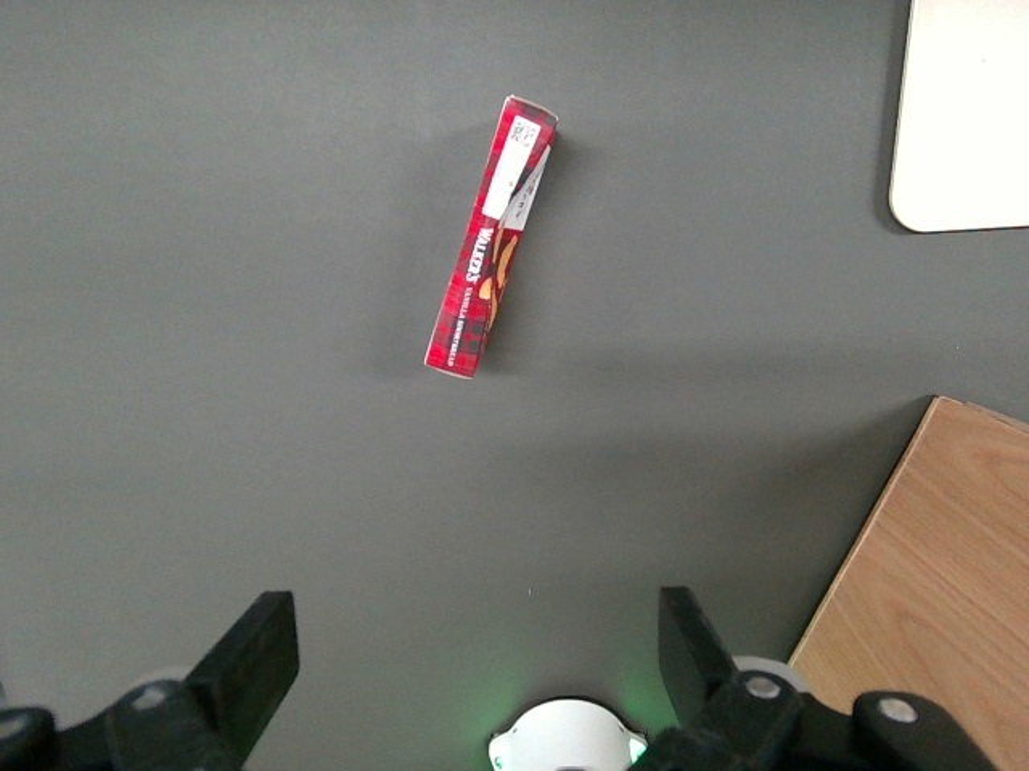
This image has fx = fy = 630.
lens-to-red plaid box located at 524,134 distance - 450 mm.
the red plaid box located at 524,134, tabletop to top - 101 mm.
